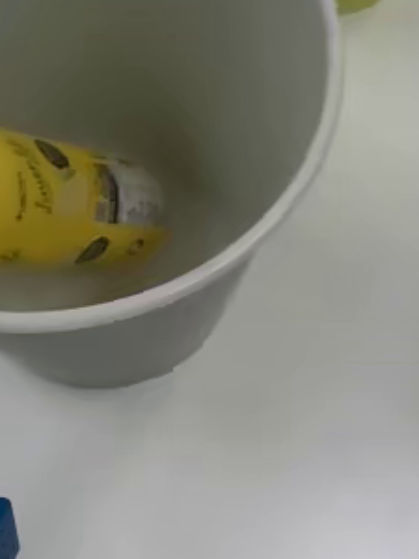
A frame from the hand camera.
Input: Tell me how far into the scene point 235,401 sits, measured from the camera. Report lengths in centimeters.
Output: Depth: 44.8 centimeters.
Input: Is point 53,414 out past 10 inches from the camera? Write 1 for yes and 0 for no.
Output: 1
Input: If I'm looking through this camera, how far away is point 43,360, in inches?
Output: I'd say 13.5 inches.
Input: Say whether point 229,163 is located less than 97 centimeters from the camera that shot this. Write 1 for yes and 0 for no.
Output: 1
